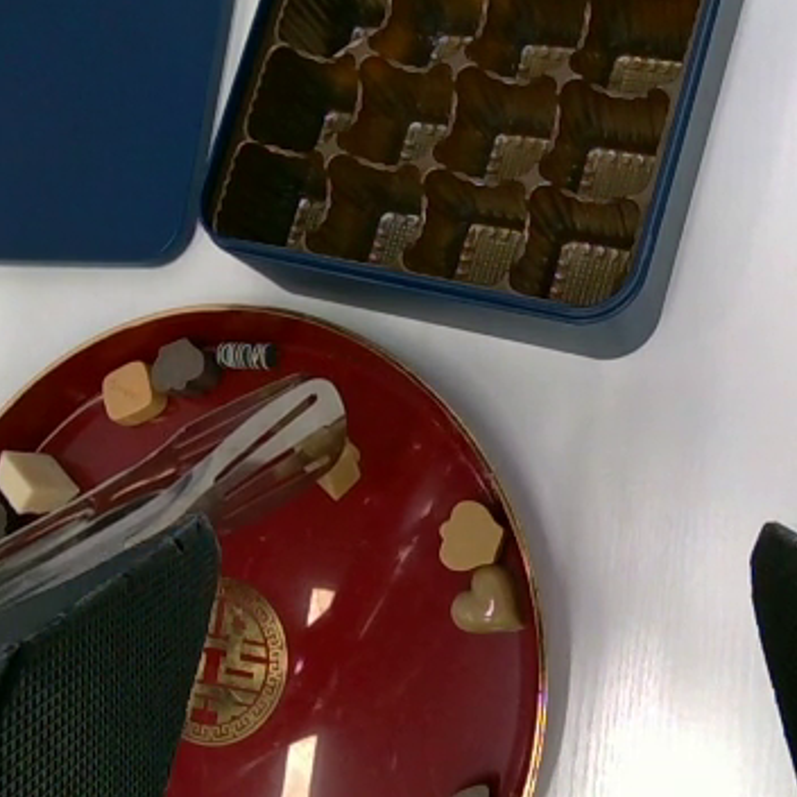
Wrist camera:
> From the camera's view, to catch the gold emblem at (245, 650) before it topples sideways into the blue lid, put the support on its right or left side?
left
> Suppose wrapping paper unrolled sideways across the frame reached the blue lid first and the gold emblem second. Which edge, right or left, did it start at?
left
